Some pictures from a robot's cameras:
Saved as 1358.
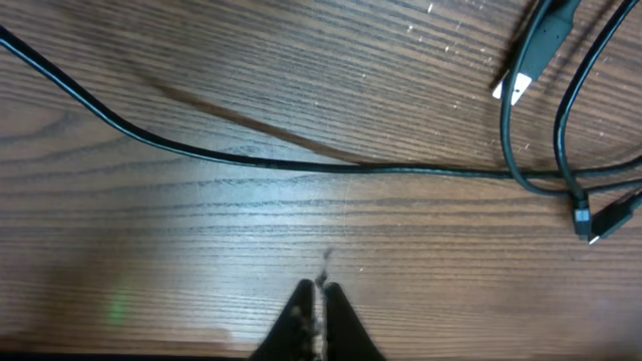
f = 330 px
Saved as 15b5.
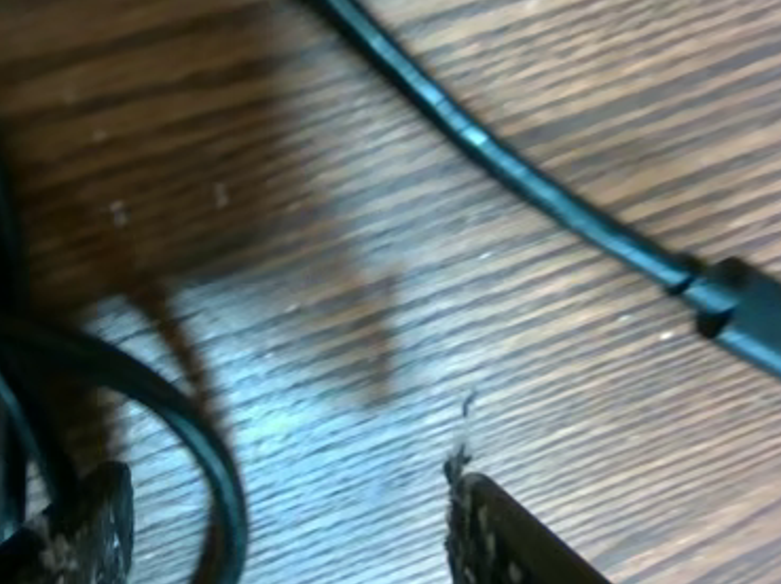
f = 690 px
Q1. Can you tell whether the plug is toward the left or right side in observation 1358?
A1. right

